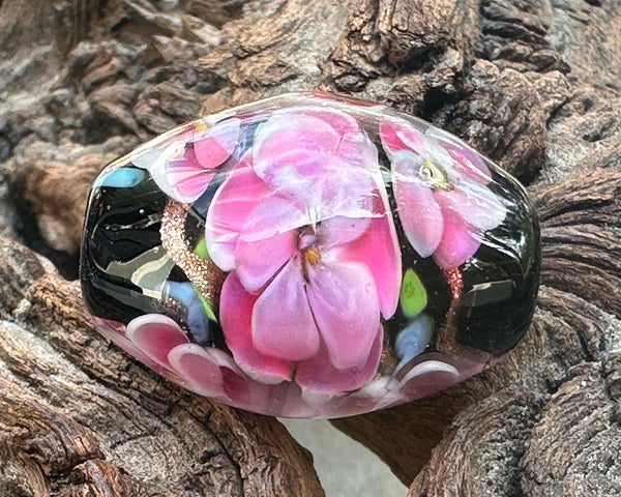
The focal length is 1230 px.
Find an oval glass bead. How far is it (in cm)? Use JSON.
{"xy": [311, 258], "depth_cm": 8.0}
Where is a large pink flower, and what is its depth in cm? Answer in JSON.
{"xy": [305, 253], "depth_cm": 8.0}
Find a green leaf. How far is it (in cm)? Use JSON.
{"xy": [412, 294], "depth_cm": 8.1}
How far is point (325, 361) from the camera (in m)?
0.082
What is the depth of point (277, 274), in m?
0.080
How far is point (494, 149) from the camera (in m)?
0.105
